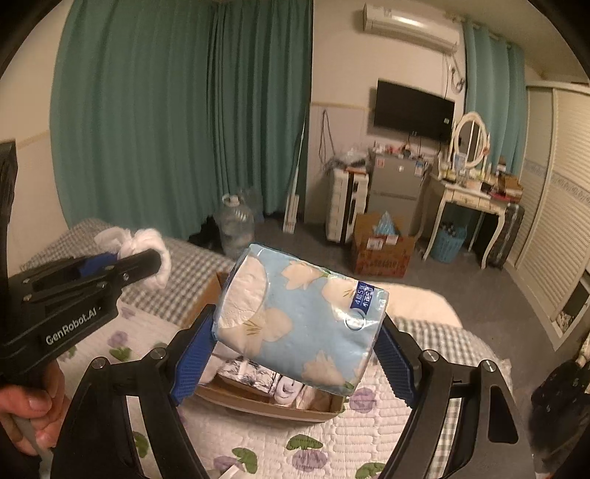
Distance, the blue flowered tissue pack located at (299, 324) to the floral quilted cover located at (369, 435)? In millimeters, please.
Around 305 millimeters, point to point.
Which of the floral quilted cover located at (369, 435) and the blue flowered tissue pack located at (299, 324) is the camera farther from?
The floral quilted cover sits farther back.
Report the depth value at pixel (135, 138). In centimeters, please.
Maybe 101.0 centimeters.
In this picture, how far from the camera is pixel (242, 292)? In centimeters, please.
Maybe 10.1 centimeters.
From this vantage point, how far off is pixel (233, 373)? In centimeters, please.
Looks like 27.1 centimeters.
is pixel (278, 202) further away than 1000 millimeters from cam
yes
